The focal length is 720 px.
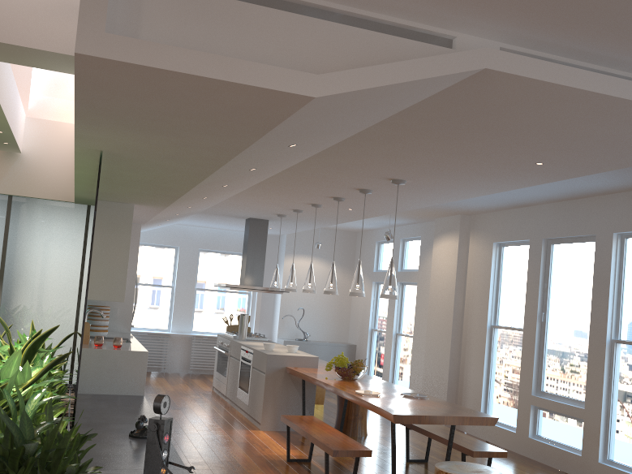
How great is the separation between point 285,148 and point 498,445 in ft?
16.9

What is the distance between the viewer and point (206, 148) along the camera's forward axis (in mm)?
4012

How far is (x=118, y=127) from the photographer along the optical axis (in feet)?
12.1

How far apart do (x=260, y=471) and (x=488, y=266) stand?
158 inches

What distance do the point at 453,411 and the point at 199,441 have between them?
2.72 meters

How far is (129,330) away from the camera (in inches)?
379

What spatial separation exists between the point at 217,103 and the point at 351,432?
5.60 metres

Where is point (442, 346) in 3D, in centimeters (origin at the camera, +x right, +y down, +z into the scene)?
(164, 142, 923)

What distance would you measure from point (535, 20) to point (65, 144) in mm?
5873

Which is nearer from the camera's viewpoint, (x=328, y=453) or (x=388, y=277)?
(x=328, y=453)

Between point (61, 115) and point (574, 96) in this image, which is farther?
point (61, 115)

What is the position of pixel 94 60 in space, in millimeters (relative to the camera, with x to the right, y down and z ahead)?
(-781, -622, 2593)

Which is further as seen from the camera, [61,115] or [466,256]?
[466,256]

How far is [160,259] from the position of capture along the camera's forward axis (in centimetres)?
1248

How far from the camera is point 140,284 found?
1230 cm

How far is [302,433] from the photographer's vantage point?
19.6ft

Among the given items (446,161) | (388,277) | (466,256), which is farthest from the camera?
(466,256)

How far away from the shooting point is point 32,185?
7534mm

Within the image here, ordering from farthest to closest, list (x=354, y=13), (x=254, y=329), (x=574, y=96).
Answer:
(x=254, y=329), (x=574, y=96), (x=354, y=13)

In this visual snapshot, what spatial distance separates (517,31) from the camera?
3079 mm

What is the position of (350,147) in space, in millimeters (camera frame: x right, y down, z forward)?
(237, -604, 4871)

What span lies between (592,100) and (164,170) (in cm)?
284

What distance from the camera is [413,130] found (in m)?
4.24
